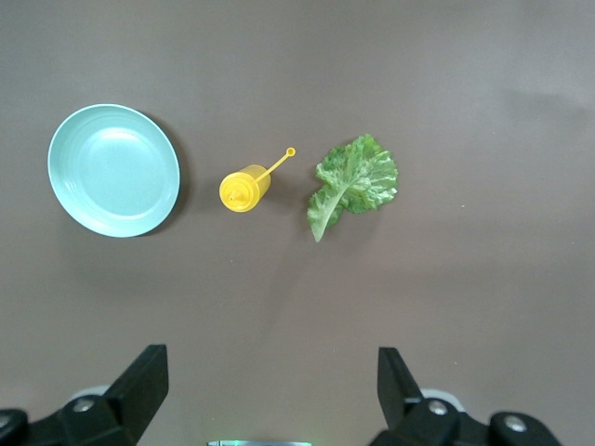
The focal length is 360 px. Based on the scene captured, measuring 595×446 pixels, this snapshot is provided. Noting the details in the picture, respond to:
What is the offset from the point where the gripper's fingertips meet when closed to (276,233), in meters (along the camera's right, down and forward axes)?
(-0.027, -0.045, 0.417)

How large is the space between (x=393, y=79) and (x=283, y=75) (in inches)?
6.38

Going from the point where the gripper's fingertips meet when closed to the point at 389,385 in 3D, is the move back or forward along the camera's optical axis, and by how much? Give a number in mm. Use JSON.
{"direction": "back", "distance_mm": 36}

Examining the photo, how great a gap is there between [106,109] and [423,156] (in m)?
0.477

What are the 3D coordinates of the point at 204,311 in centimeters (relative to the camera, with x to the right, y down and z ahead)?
(-16.4, 14.9, 61.3)

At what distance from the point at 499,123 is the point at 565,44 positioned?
136mm

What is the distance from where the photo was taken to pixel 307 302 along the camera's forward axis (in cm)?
60.7

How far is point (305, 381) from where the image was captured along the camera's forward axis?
25.29 inches

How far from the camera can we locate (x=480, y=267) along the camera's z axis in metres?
0.589

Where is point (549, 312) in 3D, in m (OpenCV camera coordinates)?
(0.425, 0.150, 0.606)

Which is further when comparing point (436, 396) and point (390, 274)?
point (436, 396)

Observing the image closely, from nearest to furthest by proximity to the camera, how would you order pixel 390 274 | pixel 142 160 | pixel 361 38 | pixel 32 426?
pixel 32 426 < pixel 361 38 < pixel 142 160 < pixel 390 274

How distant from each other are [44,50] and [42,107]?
8.1cm

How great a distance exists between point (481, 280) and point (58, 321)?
2.388 ft

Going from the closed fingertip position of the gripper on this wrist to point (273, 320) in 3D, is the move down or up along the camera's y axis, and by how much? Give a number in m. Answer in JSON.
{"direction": "down", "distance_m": 0.104}

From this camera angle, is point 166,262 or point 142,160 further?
point 166,262

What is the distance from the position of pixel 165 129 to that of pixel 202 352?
0.382 m

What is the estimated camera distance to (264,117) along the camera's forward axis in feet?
1.769

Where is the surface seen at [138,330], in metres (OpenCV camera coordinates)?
(-0.282, 0.185, 0.623)

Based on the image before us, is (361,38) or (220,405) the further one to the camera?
(220,405)

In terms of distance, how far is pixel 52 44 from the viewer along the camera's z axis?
20.46 inches

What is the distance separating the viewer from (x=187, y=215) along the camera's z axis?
575mm

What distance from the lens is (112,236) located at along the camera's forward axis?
58.5cm

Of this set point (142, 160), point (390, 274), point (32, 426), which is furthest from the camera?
point (390, 274)

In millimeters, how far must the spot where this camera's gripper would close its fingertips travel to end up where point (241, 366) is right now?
520

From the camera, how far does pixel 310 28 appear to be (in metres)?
0.510

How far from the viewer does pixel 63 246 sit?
59.1 cm
